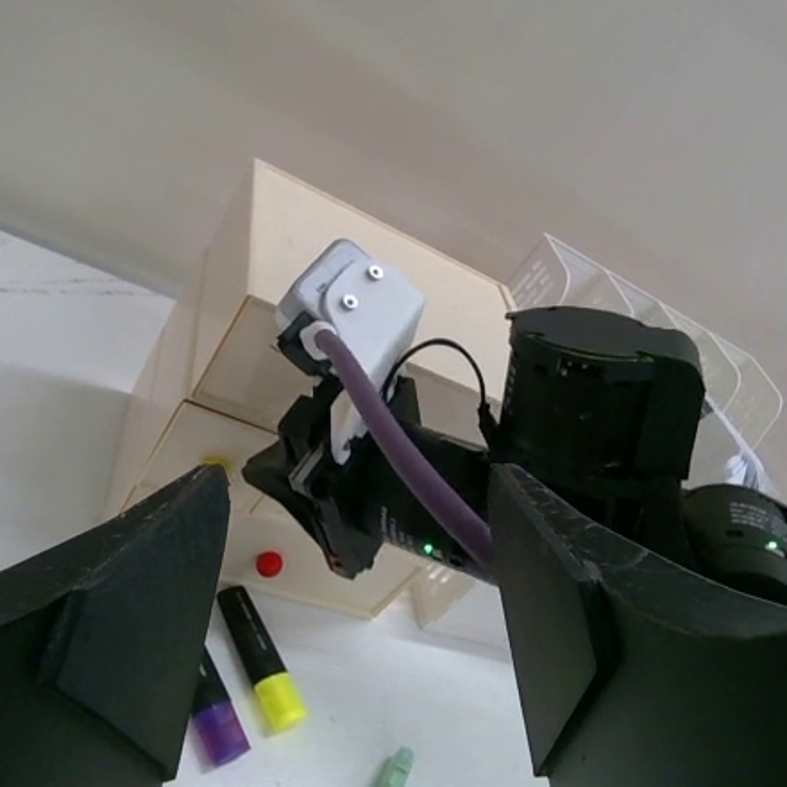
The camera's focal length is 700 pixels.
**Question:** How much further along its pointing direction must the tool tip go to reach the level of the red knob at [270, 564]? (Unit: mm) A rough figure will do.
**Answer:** 144 millimeters

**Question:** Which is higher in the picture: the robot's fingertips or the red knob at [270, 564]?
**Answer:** the robot's fingertips

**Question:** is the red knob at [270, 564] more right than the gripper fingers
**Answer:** no

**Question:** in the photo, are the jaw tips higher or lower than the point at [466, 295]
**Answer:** lower

